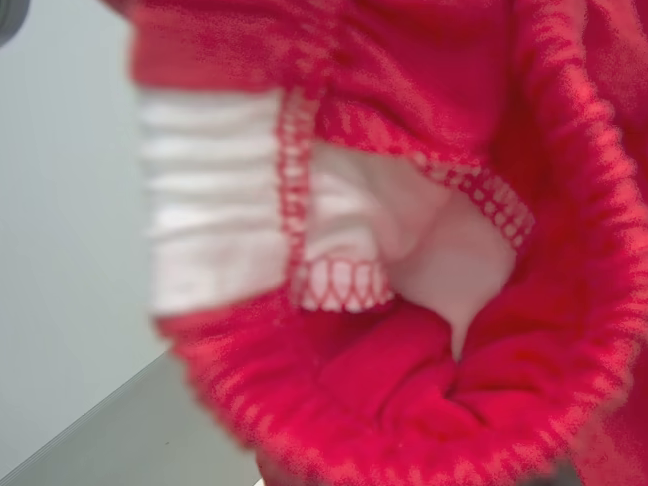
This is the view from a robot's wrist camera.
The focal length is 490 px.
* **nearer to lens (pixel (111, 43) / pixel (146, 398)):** Pixel (111, 43)
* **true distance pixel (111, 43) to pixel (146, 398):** 56.3 cm
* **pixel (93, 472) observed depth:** 78.7 cm
